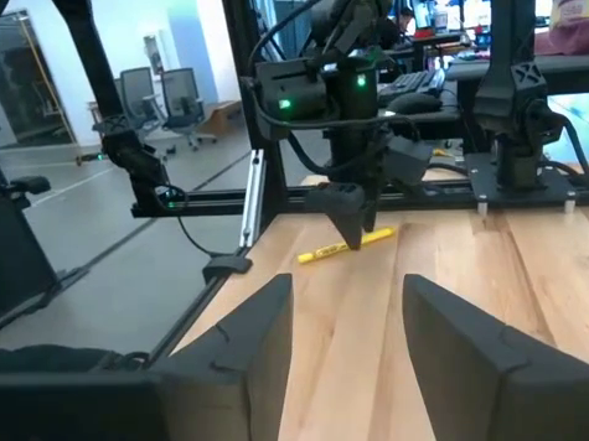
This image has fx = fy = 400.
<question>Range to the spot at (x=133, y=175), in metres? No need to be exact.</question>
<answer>0.69</answer>
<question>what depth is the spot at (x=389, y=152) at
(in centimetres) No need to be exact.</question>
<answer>43</answer>
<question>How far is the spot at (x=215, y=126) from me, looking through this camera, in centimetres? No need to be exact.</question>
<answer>495</answer>
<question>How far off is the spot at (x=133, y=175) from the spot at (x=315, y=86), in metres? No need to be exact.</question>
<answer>0.41</answer>
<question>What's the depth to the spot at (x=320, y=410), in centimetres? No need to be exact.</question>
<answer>29</answer>
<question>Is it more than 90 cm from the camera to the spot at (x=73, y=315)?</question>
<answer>yes</answer>
